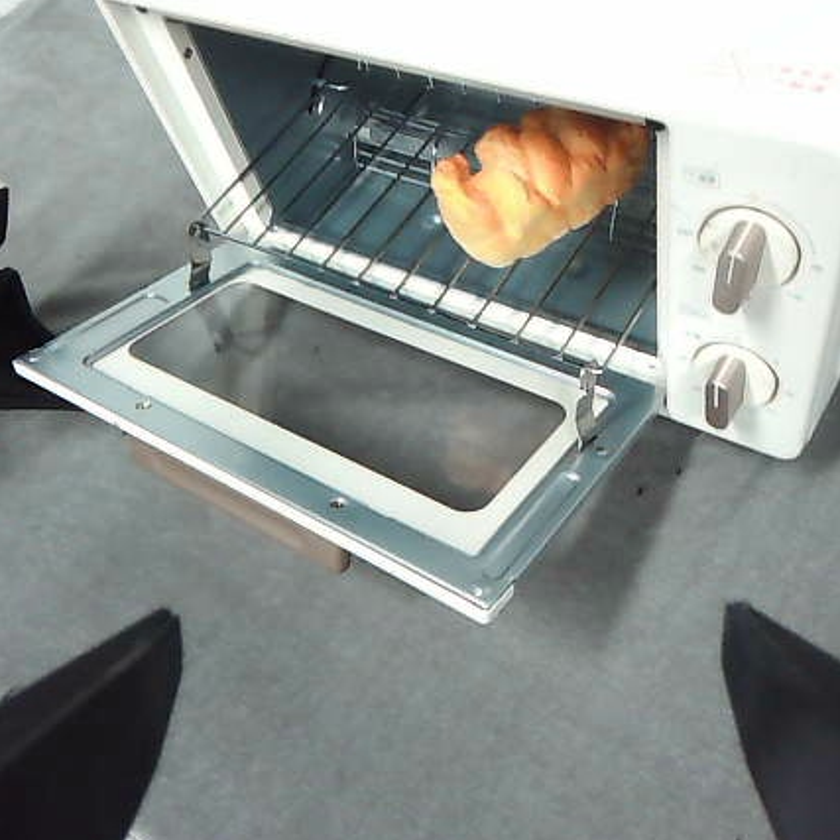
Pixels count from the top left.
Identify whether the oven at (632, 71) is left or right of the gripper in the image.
right
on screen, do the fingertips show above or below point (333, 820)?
above
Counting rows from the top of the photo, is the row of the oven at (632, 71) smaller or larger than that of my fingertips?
smaller
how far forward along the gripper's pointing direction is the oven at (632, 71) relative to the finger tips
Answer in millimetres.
229
